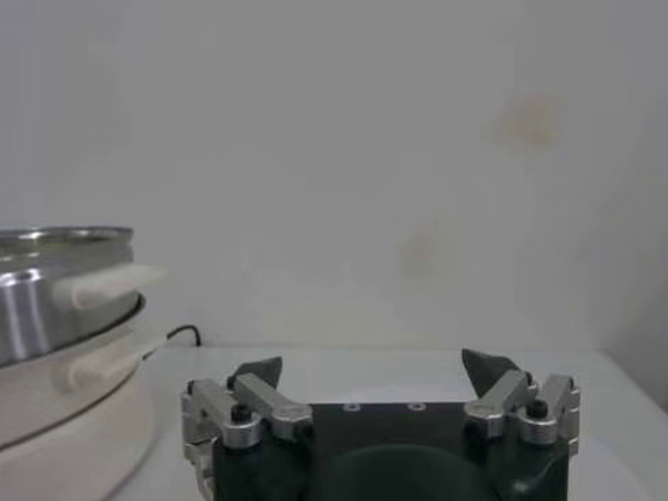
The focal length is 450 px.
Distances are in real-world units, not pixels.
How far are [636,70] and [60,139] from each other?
0.808 meters

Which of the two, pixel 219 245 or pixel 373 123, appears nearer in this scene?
pixel 373 123

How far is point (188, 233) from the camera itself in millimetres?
688

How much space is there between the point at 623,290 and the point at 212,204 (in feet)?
1.982

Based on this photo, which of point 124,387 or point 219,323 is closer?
point 124,387

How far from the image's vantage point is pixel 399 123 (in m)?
0.610

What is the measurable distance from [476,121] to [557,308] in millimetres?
289

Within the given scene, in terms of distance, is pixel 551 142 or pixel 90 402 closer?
pixel 90 402

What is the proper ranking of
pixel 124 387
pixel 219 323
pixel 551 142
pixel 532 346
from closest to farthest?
pixel 124 387 < pixel 551 142 < pixel 532 346 < pixel 219 323

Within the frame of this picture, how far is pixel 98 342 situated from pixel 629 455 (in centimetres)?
48.5

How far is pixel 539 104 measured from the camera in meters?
0.579

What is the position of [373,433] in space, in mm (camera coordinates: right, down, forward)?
(13, 58, 140)

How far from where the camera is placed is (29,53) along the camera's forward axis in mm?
664

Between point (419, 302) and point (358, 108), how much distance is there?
290mm

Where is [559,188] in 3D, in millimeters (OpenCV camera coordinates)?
(308, -84, 597)

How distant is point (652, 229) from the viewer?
0.589m

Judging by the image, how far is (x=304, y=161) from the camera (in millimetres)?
639

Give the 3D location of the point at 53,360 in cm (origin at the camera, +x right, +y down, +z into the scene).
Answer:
(-20.4, 8.0, 33.3)

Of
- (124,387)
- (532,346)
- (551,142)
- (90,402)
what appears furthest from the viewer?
(532,346)

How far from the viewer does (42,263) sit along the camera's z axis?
1.081 ft

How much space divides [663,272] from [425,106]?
0.403 m

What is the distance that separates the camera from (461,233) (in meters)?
0.628

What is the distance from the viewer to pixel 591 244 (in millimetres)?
605
